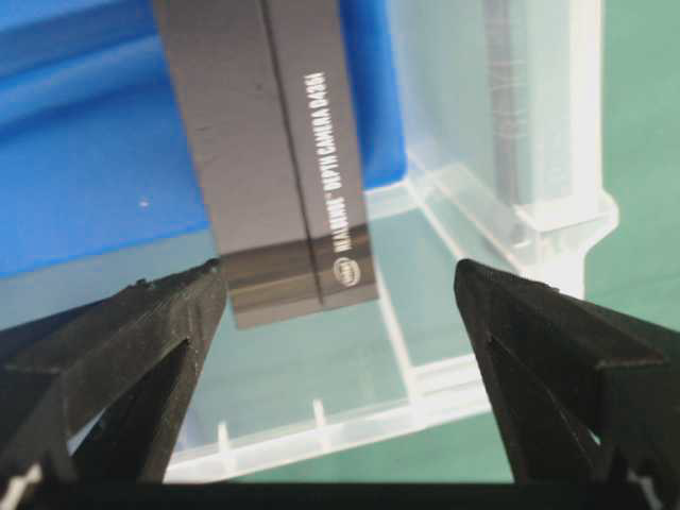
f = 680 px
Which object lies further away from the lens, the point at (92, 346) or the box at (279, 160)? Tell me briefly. The more distant is the box at (279, 160).
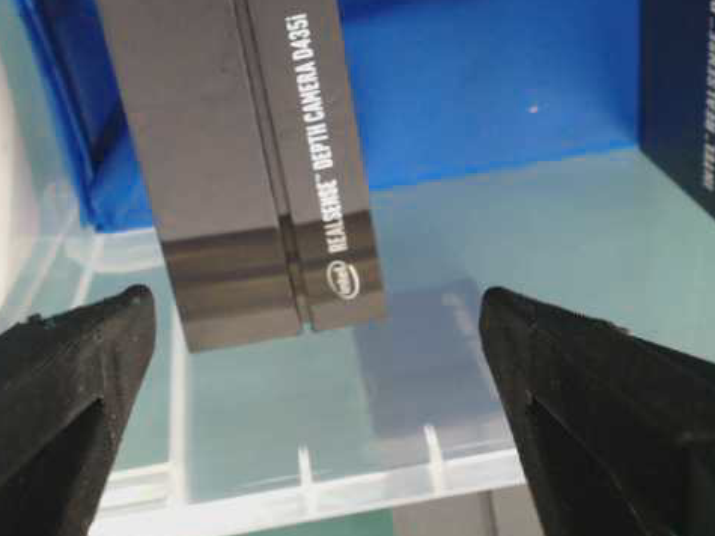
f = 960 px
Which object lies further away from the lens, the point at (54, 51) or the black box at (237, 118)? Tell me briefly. The more distant is the point at (54, 51).
